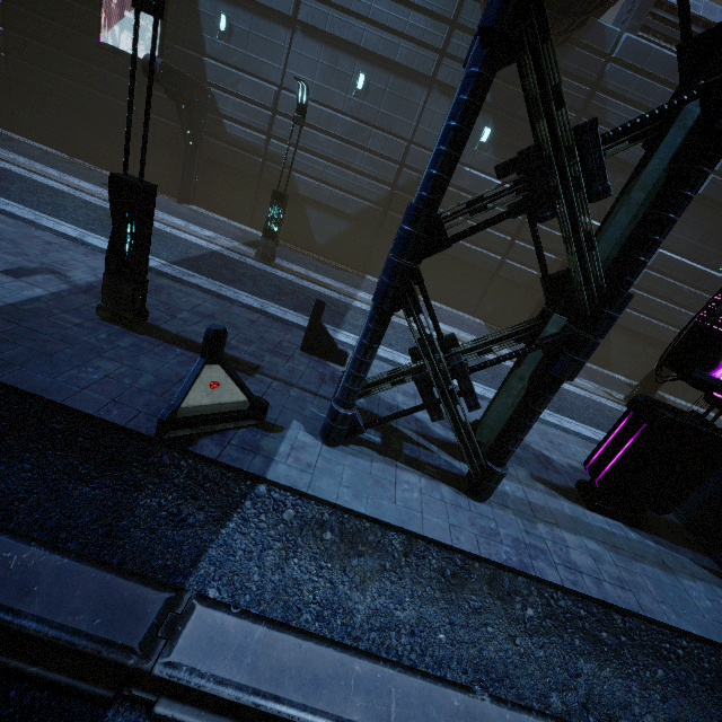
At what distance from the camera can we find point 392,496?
5246mm

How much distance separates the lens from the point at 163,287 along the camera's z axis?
855cm

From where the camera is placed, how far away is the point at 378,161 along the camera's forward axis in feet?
52.4

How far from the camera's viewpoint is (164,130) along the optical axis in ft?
53.7

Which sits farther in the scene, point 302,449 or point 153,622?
point 302,449

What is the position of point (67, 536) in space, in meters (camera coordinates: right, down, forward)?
(-3.39, 2.03, 4.17)

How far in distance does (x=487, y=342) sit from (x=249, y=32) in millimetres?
17202

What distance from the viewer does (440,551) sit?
489 centimetres

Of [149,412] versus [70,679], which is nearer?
[70,679]

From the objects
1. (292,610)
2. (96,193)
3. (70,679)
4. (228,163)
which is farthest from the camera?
(228,163)

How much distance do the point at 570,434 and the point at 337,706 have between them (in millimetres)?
8665

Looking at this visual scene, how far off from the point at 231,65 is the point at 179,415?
17373 millimetres

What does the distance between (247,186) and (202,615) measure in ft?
58.4

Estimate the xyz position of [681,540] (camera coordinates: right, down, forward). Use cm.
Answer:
(624, 350, 702)

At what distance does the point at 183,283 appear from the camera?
30.0 ft

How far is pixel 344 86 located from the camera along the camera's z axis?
15180mm

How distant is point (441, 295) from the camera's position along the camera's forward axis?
18219mm

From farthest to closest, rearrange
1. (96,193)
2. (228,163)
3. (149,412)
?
(228,163), (96,193), (149,412)

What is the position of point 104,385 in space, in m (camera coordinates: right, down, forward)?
(-3.65, 0.34, 5.13)

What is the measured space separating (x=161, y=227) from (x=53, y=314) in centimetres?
779

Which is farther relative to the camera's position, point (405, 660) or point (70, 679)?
point (405, 660)

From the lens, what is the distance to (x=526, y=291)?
58.1 feet

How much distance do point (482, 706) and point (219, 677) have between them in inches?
103
